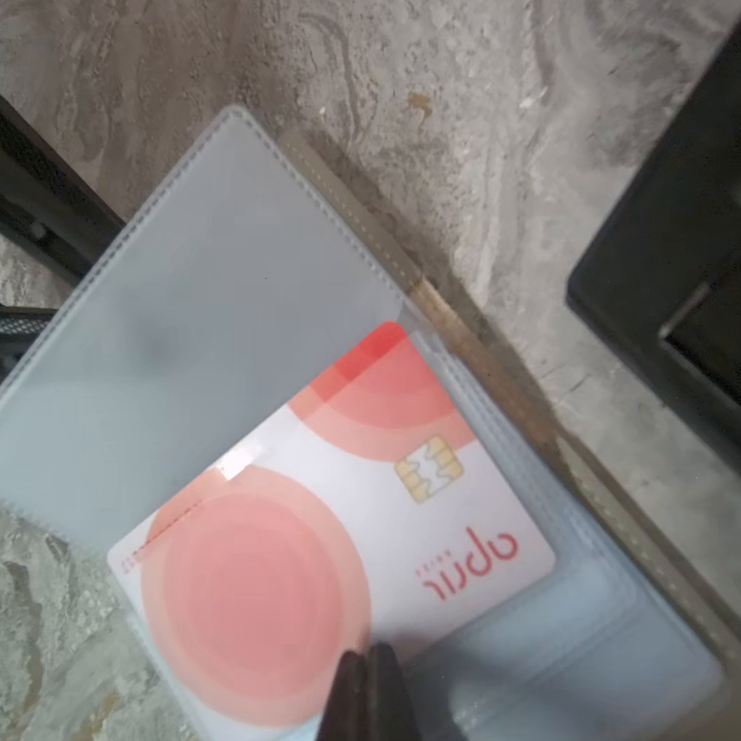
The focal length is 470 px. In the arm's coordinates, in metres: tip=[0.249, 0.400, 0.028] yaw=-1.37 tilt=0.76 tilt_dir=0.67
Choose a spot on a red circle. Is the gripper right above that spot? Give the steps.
Red circle: pixel (253, 569)
Going straight down, the gripper lands at: (379, 656)
Gap right in the image ~ -0.023 m
Gap up in the image ~ 0.018 m
Image right, in the arm's axes = (cos(yaw), sin(yaw)) = (cos(-1.37), sin(-1.37)) = (0.199, -0.980)
Image up, in the arm's axes = (-sin(yaw), cos(yaw)) = (0.980, 0.199)
Move = gap right * image right + gap up * image up = -0.023 * (0.199, -0.980) + 0.018 * (0.980, 0.199) = (0.013, 0.026) m
New position = tip + move = (0.249, 0.400) + (0.013, 0.026) = (0.262, 0.426) m
Distance to move = sqrt(0.013**2 + 0.026**2) = 0.029 m
Lined up (within 0.02 m)? 0.029 >= 0.02, so no
